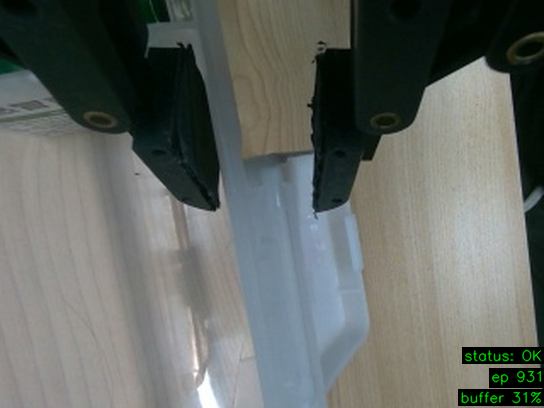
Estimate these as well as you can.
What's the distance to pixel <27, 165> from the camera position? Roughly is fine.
17 centimeters.
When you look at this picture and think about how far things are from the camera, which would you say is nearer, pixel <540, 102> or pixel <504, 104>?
Pixel <504, 104>.
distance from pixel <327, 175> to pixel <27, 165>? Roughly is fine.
15 centimeters.
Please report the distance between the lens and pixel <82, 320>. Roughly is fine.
18 centimeters.
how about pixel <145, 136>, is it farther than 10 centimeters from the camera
No.
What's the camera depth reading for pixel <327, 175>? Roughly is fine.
8 centimeters.
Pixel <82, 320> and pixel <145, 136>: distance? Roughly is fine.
15 centimeters.
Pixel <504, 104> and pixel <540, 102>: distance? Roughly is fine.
8 centimeters.
